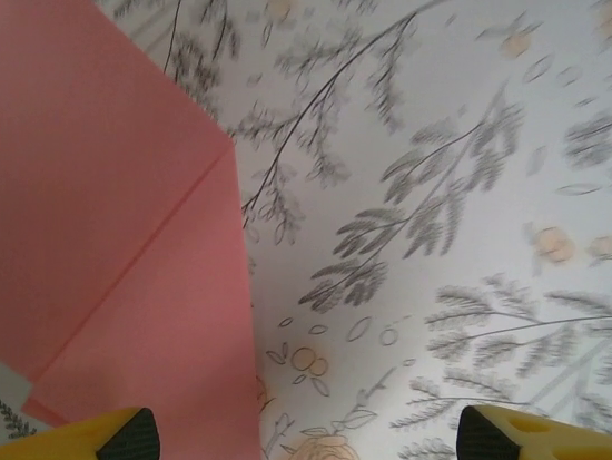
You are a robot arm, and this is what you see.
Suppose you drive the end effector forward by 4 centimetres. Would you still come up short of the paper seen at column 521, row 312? yes
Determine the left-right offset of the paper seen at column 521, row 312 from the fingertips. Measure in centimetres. 8.0 centimetres to the right to line up with the paper seen at column 521, row 312.
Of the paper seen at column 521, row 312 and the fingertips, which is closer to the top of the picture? The paper seen at column 521, row 312 is closer to the top edge than the fingertips.
